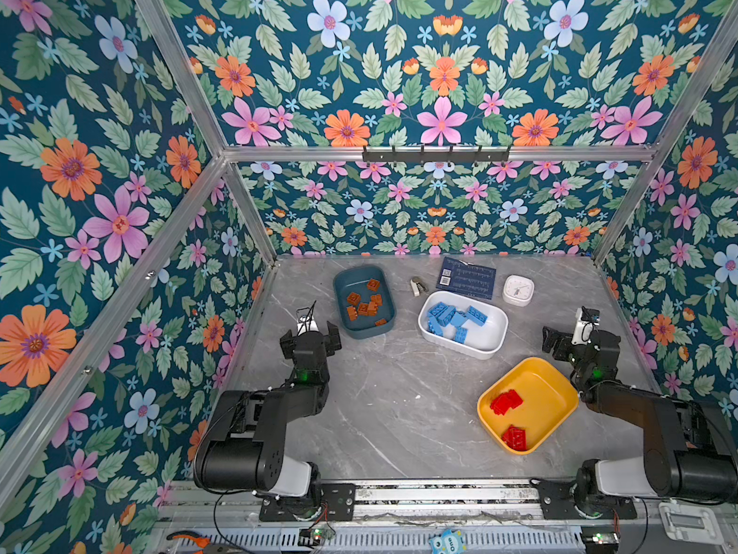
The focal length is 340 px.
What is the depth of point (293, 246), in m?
1.228
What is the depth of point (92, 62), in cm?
59.6
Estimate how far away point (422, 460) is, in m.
0.812
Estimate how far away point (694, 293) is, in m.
0.852
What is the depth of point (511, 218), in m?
1.145
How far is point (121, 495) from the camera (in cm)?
65.6
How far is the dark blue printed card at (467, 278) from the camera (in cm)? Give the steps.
True size ~ 18.8 cm
Edge pixels: (439, 272), (495, 283)
Size in pixels = sqrt((495 - 439)**2 + (283 - 272)**2) = 57 px
Distance from the camera = focal length * true size / size in pixels = 340 * 18.8 / 57 = 112.1 cm
